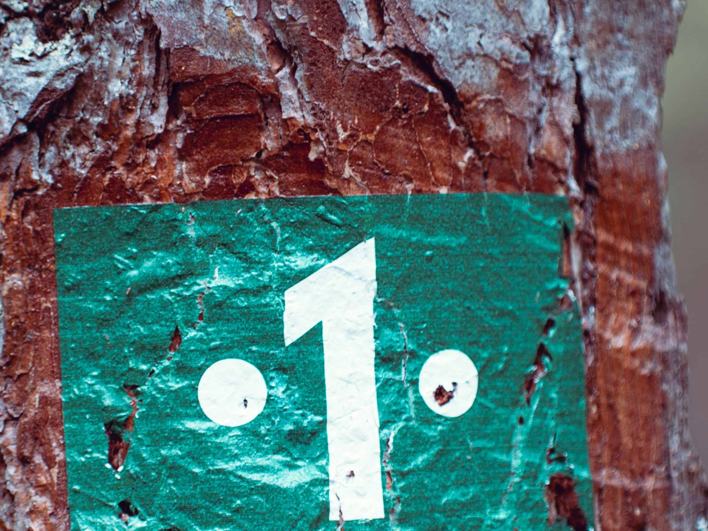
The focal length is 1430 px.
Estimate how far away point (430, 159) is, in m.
0.405
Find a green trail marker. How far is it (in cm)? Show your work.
Position in the image: (317, 384)
Edge pixels: (63, 395), (582, 376)
Size in pixels = sqrt((582 - 63)^2 + (395 - 376)^2) = 519 px
Real size: about 14.3 cm
Depth = focal length * real size / size in pixels = 1430 * 14.3 / 519 = 39.4 cm
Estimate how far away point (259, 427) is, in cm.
39.2
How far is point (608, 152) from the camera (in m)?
0.430
